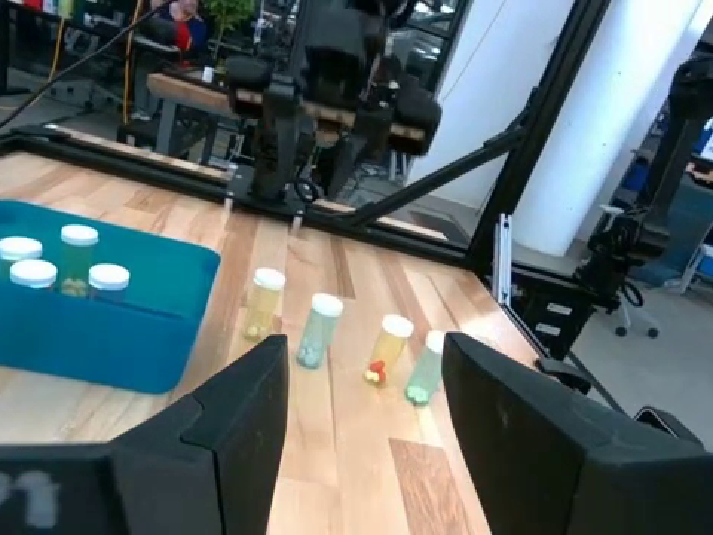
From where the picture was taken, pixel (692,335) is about 372.6 cm away.
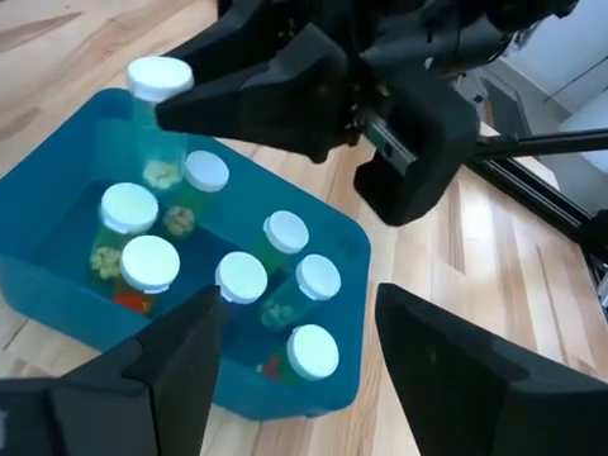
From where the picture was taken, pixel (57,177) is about 21.2 cm away.
